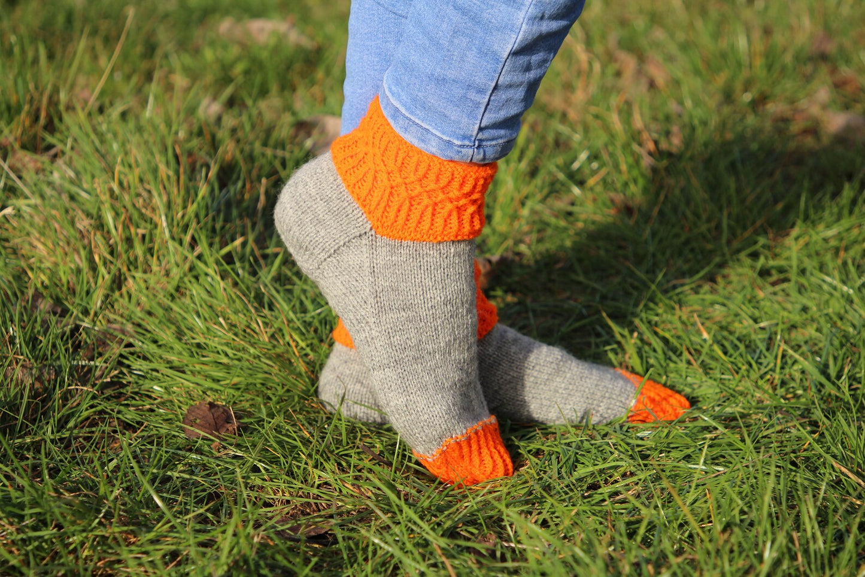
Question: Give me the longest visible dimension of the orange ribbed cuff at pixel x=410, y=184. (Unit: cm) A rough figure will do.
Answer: about 11 centimetres

